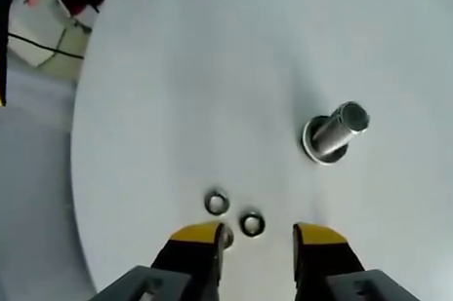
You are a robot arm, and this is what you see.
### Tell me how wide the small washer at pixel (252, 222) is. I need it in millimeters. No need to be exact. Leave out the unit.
19

